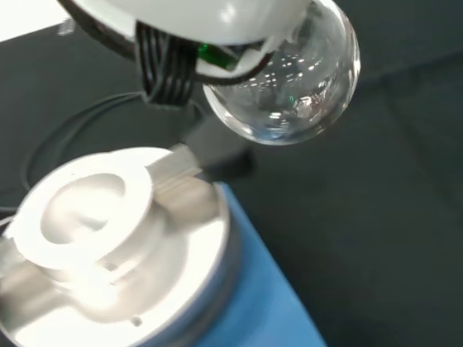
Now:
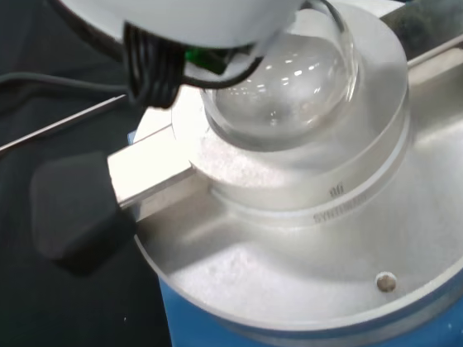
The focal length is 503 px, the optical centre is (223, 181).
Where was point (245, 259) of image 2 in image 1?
[62, 316]
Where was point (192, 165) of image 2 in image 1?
[26, 256]
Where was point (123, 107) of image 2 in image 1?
hidden
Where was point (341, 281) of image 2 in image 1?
[116, 323]
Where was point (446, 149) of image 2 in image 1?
[186, 240]
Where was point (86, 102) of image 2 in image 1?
out of view
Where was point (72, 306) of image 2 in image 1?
out of view
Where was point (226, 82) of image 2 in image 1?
moved
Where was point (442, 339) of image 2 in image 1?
out of view
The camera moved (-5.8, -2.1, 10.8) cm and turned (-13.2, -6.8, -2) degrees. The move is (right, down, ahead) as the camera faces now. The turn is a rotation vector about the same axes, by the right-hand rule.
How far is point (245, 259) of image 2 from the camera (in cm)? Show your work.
In image 1: (62, 316)
Lens distortion: small
With the camera's turn undone = (62, 316) rotated by (13.2, 6.8, 2) degrees = (128, 190)
Parallax in x = 128 - 245 = -117 px
Pixels from centre = 128 - 223 = -95 px
Depth = (focal length · move right - pixels from centre · move ahead) / parallax = (503 · (-5.8) - (-95) · 10.8) / (-117) = (-2917.4 - (-1026)) / (-117) = -1891.4 / (-117) = 16.2 cm
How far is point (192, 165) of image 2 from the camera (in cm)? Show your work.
In image 1: (26, 256)
Lens distortion: small
With the camera's turn undone = (26, 256) rotated by (13.2, 6.8, 2) degrees = (93, 133)
Parallax in x = 93 - 192 = -99 px
Pixels from centre = 93 - 223 = -130 px
Depth = (focal length · move right - pixels from centre · move ahead) / parallax = (503 · (-5.8) - (-130) · 10.8) / (-99) = (-2917.4 - (-1404)) / (-99) = -1513.4 / (-99) = 15.3 cm
